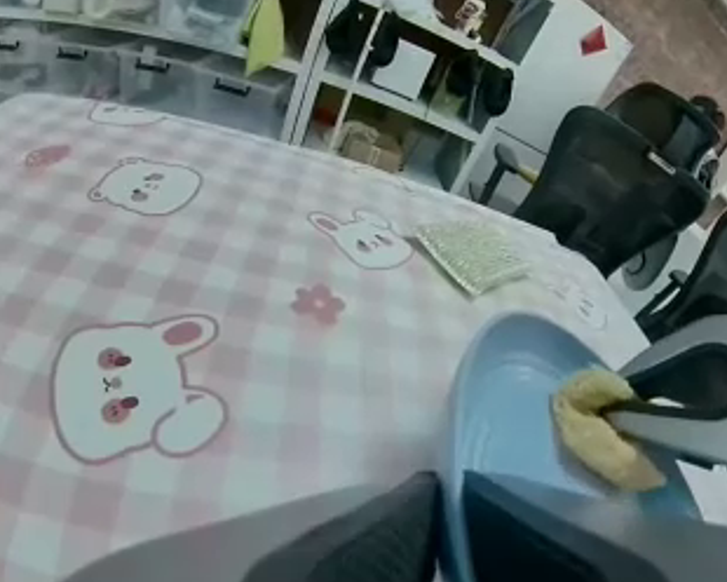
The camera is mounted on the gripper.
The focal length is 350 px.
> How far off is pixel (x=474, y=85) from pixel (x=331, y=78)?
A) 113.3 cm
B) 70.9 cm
B) 70.9 cm
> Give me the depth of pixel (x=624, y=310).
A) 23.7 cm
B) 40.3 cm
B) 40.3 cm
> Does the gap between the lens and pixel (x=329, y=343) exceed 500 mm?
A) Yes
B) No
B) No
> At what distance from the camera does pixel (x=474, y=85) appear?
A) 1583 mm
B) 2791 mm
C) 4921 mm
A) 1583 mm
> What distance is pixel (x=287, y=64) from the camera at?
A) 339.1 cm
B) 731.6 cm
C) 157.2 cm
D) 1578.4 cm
C) 157.2 cm
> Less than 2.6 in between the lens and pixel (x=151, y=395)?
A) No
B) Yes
A) No
